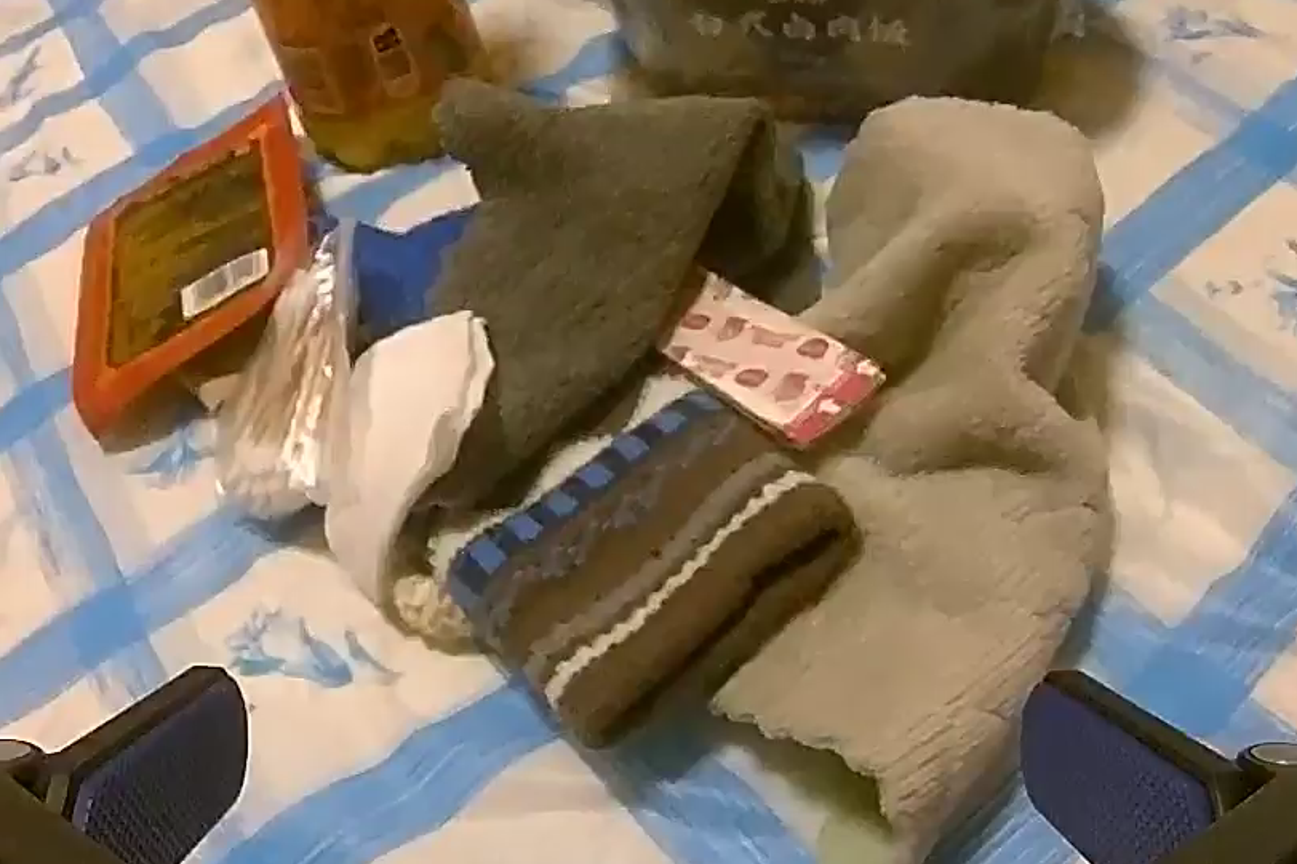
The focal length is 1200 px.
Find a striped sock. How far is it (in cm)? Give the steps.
Pixel: (670, 567)
Endpoints: (506, 667), (795, 455)
Apparent size = √((795 − 506)² + (667 − 455)²) = 358 px
Actual size ≈ 9.1 cm
Depth = focal length × actual size ÷ apparent size = 1200 × 9.1 ÷ 358 = 30.5 cm
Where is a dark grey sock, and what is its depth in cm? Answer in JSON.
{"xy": [589, 232], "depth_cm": 35.7}
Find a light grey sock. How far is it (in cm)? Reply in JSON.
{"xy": [974, 407], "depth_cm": 29.7}
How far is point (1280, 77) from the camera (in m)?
0.433
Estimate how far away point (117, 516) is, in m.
0.397
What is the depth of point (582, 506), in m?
0.319
